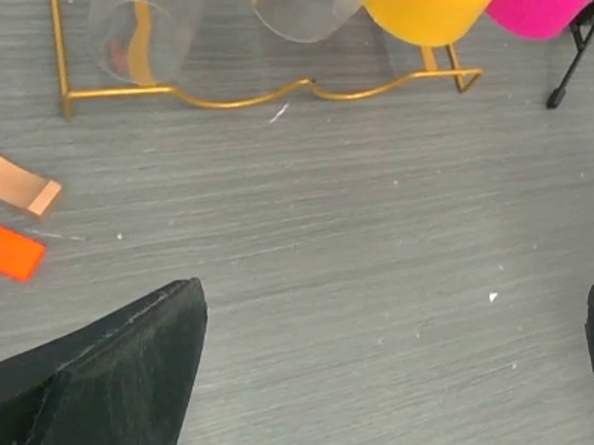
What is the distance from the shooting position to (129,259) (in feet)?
1.603

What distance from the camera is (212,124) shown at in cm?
53.2

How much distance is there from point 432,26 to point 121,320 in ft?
1.021

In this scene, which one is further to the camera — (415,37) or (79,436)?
(415,37)

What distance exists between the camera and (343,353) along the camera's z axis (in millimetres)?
512

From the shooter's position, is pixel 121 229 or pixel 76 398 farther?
pixel 121 229

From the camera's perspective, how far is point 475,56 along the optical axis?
0.624 meters

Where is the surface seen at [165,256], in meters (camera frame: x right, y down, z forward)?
(-0.092, 0.024, 0.496)

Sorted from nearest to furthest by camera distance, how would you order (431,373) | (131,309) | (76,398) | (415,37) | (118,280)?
1. (76,398)
2. (131,309)
3. (415,37)
4. (118,280)
5. (431,373)

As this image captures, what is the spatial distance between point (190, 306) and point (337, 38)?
1.573ft

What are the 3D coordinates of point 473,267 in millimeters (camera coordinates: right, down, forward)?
(156, 40, 563)

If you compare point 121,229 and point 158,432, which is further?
point 121,229

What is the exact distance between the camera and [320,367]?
1.656ft

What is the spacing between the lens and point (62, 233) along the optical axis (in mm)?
482

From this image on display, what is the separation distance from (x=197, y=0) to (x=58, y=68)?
0.684 ft

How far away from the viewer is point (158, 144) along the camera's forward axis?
1.693ft

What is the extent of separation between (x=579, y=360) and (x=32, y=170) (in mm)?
475

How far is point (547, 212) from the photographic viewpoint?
1.971ft

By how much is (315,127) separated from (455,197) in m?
0.139

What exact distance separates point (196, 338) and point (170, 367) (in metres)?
0.016

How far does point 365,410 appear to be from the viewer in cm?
50.6

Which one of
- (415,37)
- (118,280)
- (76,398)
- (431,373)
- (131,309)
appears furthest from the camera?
(431,373)

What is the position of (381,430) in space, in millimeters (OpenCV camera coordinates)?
(66, 161, 504)
